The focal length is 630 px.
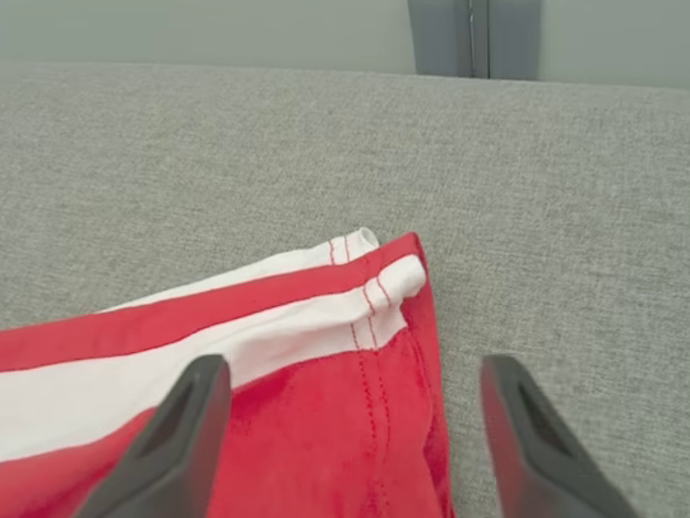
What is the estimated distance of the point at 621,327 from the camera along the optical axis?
186 millimetres

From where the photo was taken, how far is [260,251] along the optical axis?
0.228 meters

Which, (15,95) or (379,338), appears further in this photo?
(15,95)

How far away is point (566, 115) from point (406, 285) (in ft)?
0.376

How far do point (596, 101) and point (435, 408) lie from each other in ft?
0.493

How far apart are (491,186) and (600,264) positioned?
0.049m

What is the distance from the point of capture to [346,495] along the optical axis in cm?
15.7

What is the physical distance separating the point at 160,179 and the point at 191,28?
0.446 meters

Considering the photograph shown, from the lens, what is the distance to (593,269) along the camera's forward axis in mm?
200

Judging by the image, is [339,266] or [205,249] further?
[205,249]

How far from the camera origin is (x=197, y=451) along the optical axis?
8.6 cm

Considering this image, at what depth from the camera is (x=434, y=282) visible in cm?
20.7

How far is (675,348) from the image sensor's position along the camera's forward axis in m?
0.179

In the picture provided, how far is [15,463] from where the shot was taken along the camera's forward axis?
0.566 feet

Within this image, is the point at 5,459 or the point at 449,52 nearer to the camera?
the point at 5,459

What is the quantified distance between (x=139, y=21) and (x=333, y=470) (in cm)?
63.0

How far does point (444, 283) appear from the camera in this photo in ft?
0.677

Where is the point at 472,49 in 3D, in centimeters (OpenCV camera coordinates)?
(11.2, -18.3, 57.4)

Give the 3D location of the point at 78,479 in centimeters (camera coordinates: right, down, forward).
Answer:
(-7.3, 6.0, 16.6)

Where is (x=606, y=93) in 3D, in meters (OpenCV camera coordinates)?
(0.103, -0.064, 0.256)

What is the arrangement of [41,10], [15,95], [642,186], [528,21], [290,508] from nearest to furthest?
[290,508]
[642,186]
[15,95]
[528,21]
[41,10]

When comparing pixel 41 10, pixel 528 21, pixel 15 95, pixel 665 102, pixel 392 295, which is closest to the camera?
pixel 392 295

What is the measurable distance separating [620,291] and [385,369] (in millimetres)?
77
